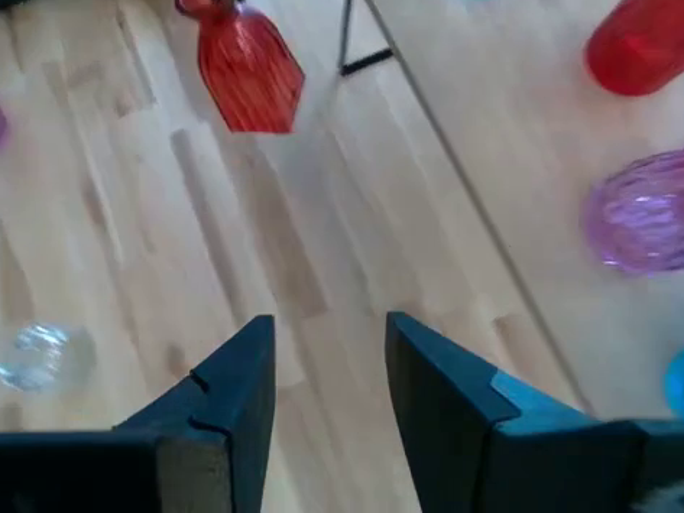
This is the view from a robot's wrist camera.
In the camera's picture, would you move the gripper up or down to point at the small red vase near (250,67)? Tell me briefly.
Up.
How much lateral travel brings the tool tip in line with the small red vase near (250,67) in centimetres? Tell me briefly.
Probably 3.3 centimetres left.
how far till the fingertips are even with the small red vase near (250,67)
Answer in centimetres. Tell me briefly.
About 22.0 centimetres.
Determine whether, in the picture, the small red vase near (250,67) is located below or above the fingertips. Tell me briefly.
In the picture, the small red vase near (250,67) is above the fingertips.
